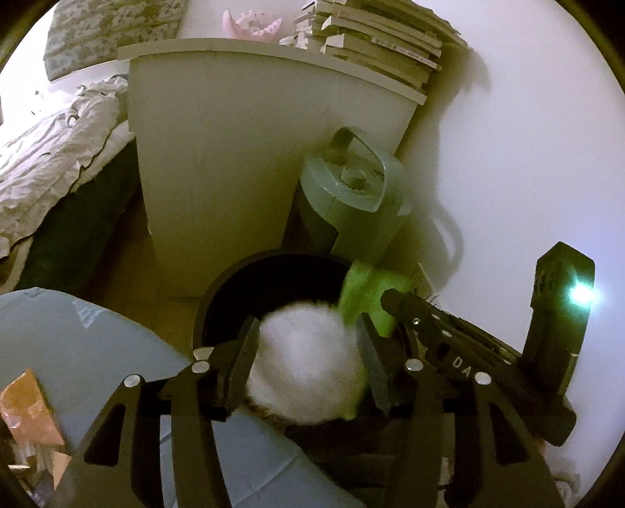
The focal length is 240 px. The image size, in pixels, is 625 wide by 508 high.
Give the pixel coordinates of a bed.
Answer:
[47, 156]

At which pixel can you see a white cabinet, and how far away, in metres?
[234,156], 0.427 metres

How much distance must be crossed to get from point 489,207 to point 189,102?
545mm

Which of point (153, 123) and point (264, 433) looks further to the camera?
point (153, 123)

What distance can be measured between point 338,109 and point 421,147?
0.666 ft

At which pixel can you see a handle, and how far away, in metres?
[378,152], 0.312 metres

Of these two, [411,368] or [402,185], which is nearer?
[411,368]

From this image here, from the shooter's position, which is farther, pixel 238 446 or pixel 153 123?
pixel 153 123

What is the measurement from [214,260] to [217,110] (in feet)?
1.35

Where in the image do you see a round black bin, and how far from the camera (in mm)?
[219, 296], 265 mm

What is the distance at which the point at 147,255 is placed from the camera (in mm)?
789

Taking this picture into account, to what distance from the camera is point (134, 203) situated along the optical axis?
2.951ft

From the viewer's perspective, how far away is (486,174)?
0.30 meters

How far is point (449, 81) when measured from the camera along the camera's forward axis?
1.082ft

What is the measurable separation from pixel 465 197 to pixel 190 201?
56.1 centimetres

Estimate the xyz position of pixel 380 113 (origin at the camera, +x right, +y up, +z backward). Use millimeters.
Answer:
(151, 300, -409)

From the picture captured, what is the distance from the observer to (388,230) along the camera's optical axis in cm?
35.6

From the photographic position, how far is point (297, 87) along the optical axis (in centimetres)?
34.5

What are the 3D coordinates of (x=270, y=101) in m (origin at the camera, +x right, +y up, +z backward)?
(-0.065, 0.283, -0.357)

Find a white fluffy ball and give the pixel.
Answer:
[308, 363]

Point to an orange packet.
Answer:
(27, 406)

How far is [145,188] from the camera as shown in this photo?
42.9 centimetres

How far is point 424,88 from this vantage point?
1.304 ft
